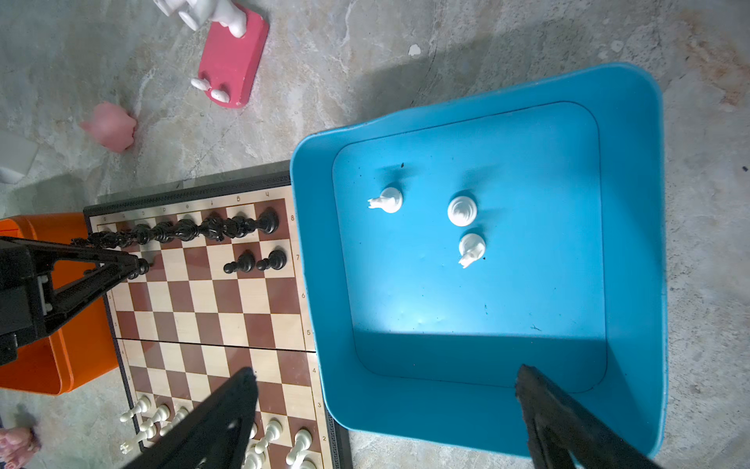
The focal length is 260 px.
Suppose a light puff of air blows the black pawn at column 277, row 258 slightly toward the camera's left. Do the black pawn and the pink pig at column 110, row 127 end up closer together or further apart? closer together
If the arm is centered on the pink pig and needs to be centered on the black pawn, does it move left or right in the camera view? right
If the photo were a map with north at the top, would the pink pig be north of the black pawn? yes
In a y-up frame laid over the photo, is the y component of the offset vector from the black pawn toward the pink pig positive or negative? positive
